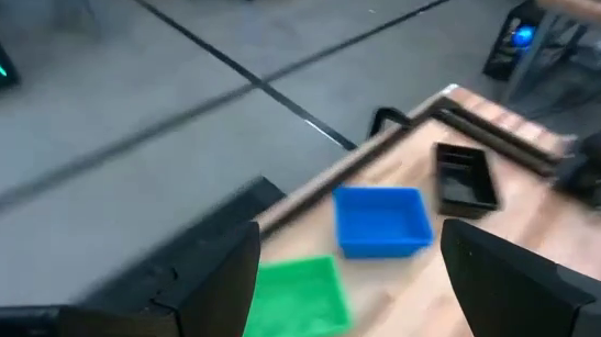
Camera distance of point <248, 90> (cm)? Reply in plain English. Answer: About 246 cm.
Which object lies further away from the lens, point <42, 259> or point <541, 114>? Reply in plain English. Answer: Point <541, 114> is the more distant one.
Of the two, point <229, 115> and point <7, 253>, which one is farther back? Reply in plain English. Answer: Point <229, 115> sits farther back.
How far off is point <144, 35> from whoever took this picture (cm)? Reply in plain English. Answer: Maybe 289 cm.
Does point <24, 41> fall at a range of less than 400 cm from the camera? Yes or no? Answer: yes
